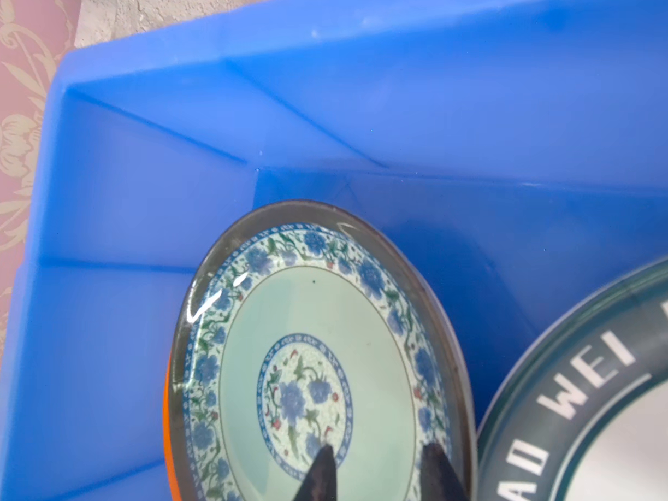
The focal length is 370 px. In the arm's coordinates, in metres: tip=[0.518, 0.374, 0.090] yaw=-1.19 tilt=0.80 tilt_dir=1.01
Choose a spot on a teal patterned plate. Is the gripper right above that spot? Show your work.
Teal patterned plate: pixel (304, 333)
Spot straight below the gripper: (418, 434)
Gap right in the picture ~ -0.054 m
Gap up in the picture ~ 0.029 m
Picture right, in the arm's axes = (cos(yaw), sin(yaw)) = (cos(-1.19), sin(-1.19)) = (0.372, -0.928)
Picture up, in the arm's axes = (-sin(yaw), cos(yaw)) = (0.928, 0.372)
Move = gap right * picture right + gap up * picture up = -0.054 * (0.372, -0.928) + 0.029 * (0.928, 0.372) = (0.007, 0.061) m
New position = tip + move = (0.518, 0.374) + (0.007, 0.061) = (0.525, 0.435) m
Distance to move = sqrt(0.007**2 + 0.061**2) = 0.061 m
Lined up (within 0.02 m)? 0.061 >= 0.02, so no
